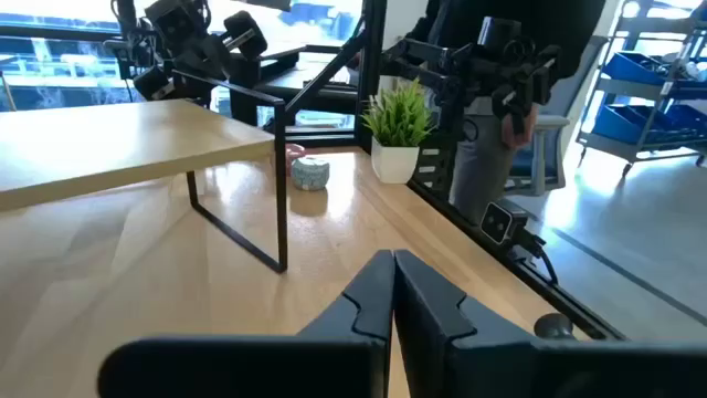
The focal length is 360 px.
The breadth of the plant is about 10 cm.
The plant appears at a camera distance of 57 cm.
